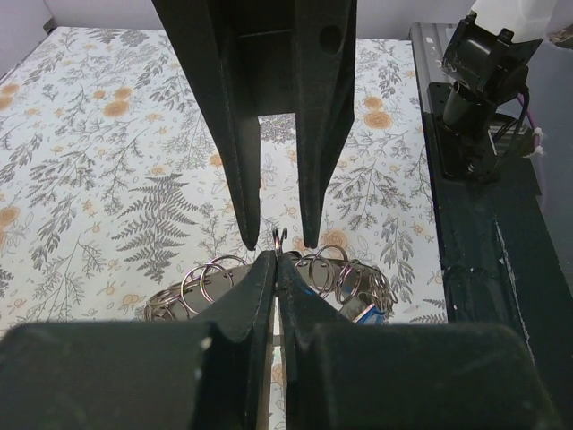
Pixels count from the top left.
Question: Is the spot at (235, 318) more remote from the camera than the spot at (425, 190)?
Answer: no

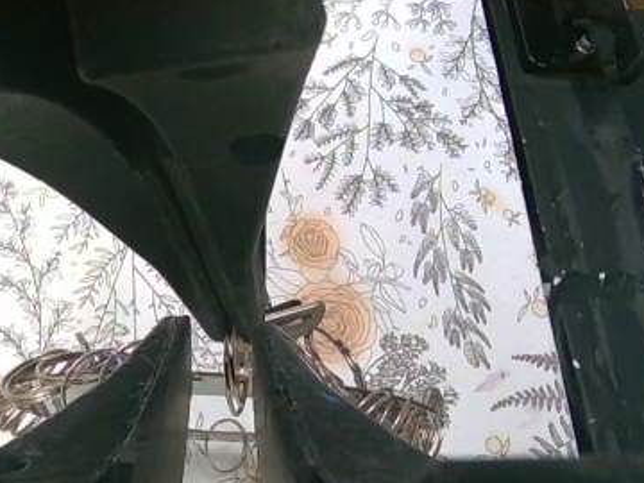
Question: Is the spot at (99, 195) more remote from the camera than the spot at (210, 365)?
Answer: no

